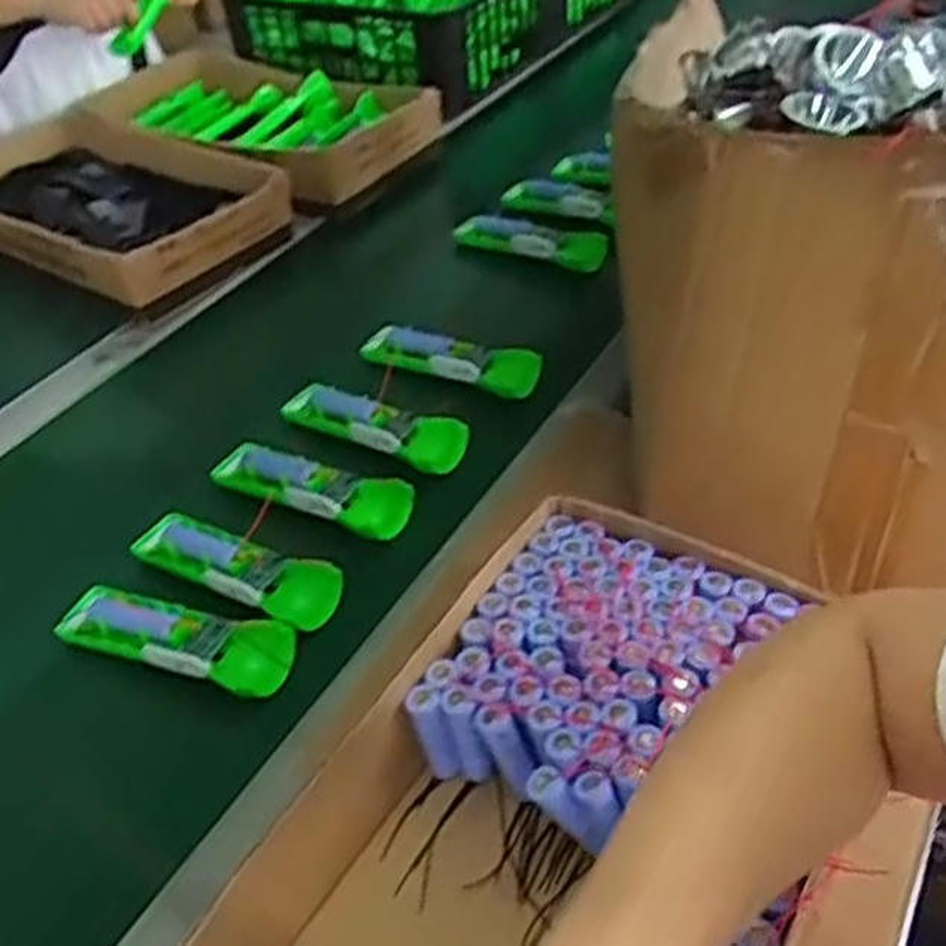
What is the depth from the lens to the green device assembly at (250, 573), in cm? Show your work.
Edges: (153, 526), (338, 606)
Actual size across the view ≈ 13.9 cm
Size in pixels = √((338 - 153)² + (606 - 526)²) = 202 px
Focal length ≈ 980 px
Depth = focal length · actual size / size in pixels = 980 · 13.9 / 202 = 67.4 cm
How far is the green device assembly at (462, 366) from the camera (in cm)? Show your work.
Edges: (362, 344), (540, 378)
Actual size across the view ≈ 15.5 cm
Size in pixels = √((540 - 362)² + (378 - 344)²) = 181 px
Depth = focal length · actual size / size in pixels = 980 · 15.5 / 181 = 83.9 cm
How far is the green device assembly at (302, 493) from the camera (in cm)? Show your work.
Edges: (214, 466), (412, 515)
Actual size across the view ≈ 15.1 cm
Size in pixels = √((412 - 214)² + (515 - 466)²) = 204 px
Depth = focal length · actual size / size in pixels = 980 · 15.1 / 204 = 72.5 cm
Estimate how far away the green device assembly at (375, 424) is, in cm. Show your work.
Edges: (280, 407), (465, 454)
Actual size across the view ≈ 15.2 cm
Size in pixels = √((465 - 280)² + (454 - 407)²) = 191 px
Depth = focal length · actual size / size in pixels = 980 · 15.2 / 191 = 78.0 cm
